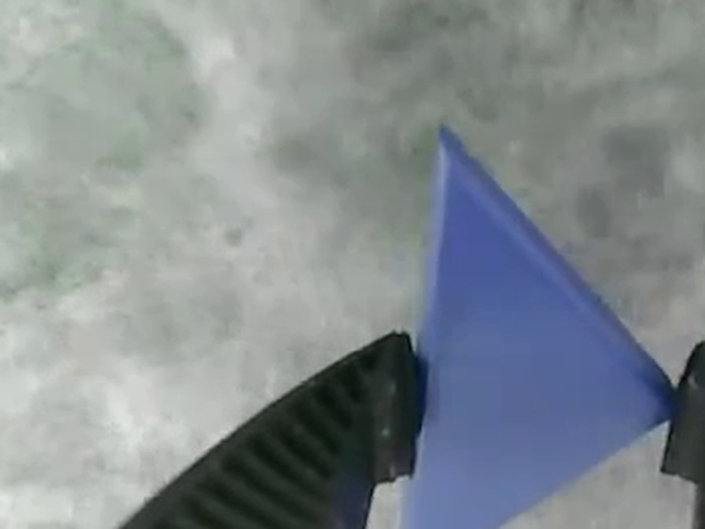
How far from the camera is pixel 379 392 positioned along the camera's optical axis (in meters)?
0.120

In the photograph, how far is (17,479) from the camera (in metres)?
0.171

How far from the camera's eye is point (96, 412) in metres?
0.160

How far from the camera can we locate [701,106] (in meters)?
0.118

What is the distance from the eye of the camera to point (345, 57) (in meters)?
0.123

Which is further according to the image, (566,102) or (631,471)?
(631,471)

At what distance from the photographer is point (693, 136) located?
120 mm

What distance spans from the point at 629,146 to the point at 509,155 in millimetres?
17

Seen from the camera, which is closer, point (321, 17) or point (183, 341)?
point (321, 17)

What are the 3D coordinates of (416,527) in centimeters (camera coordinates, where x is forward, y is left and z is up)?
(13.7, -0.9, -3.8)

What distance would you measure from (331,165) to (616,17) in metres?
0.044

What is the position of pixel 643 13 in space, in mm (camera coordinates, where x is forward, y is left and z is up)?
(113, -37, 32)

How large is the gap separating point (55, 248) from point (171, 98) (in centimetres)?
3.1

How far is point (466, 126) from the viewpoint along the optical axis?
4.93 inches

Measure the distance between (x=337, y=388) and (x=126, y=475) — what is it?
0.063m

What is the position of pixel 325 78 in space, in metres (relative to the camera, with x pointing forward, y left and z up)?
(0.125, 0.004, 0.025)

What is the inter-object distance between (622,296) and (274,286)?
53mm

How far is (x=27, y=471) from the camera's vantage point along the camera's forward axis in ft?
0.557

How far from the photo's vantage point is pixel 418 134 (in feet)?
0.416

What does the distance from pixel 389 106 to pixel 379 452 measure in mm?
46

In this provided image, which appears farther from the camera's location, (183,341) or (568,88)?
(183,341)
